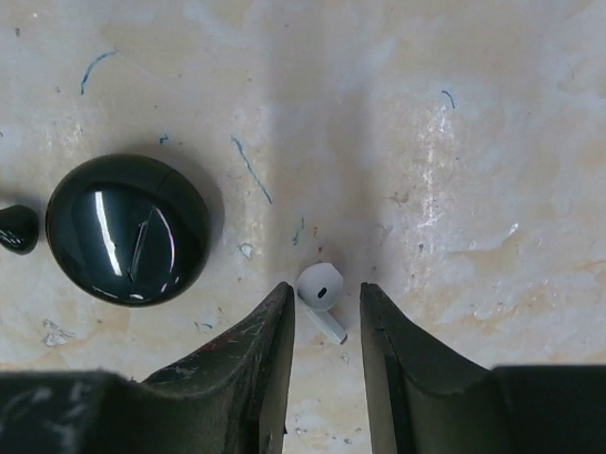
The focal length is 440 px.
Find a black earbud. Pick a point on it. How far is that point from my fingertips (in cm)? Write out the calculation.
Where the fingertips would meet: at (329, 290), depth: about 14.9 cm
Black earbud: at (13, 227), depth: about 13.6 cm
Forward = object depth - fingertip depth = 13.6 - 14.9 = -1.3 cm
Right of the fingertips: about -9.9 cm
Down from the fingertips: about -2.1 cm
Total distance = sqrt(forward^2 + right^2 + down^2) = sqrt((-1.3)^2 + (-9.9)^2 + (-2.1)^2) = 10.2 cm
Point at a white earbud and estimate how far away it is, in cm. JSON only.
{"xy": [320, 283], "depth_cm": 14.8}
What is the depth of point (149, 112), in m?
0.135
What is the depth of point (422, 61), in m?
0.130
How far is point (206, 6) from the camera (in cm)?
12.4
